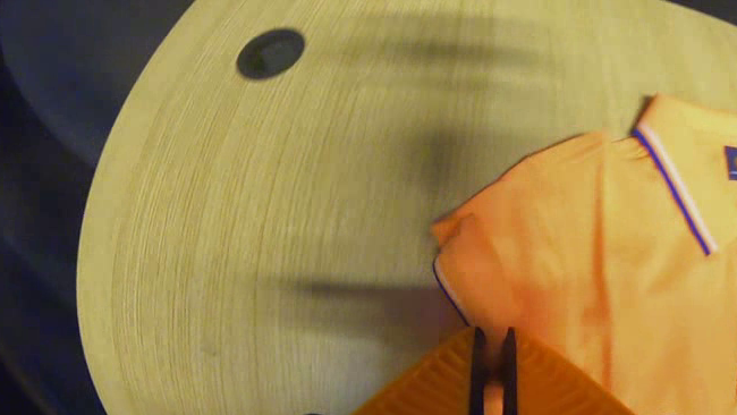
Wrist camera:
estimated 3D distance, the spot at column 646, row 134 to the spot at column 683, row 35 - 15.5 cm
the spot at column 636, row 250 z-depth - 15.9 cm
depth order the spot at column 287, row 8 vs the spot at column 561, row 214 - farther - the spot at column 287, row 8
